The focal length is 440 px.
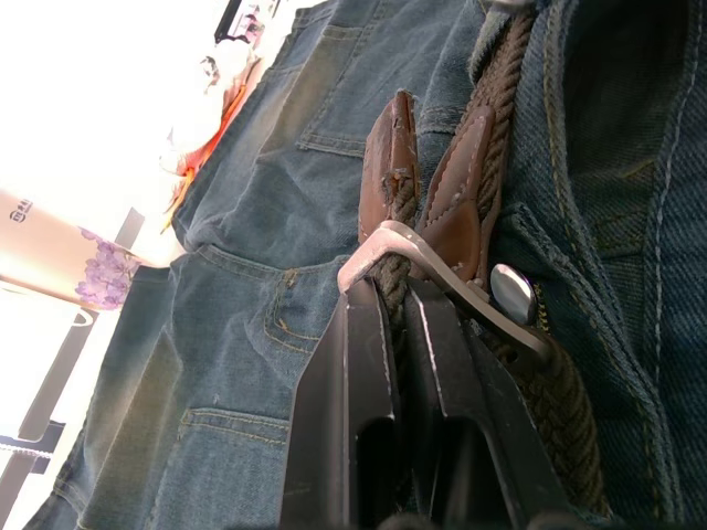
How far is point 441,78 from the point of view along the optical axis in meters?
0.189

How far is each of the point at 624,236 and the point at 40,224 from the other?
17.62 inches

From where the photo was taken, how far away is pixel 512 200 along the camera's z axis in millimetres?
106

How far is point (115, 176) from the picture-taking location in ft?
2.275

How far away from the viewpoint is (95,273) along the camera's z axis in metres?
0.403

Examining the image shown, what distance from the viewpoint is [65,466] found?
36.2cm

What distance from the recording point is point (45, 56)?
683mm

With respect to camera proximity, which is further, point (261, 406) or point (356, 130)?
point (356, 130)

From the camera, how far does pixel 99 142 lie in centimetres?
69.2

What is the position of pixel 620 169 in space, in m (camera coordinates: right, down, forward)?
(0.068, -0.025, 0.110)

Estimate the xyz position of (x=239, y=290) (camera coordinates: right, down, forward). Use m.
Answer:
(-0.070, 0.015, 0.265)

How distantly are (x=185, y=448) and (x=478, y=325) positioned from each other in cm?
21.0

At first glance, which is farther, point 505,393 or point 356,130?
point 356,130

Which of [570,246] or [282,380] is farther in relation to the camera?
[282,380]

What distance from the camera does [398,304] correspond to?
8.6 centimetres

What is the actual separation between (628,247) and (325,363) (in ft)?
0.256

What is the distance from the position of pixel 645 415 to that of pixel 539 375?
0.076 feet
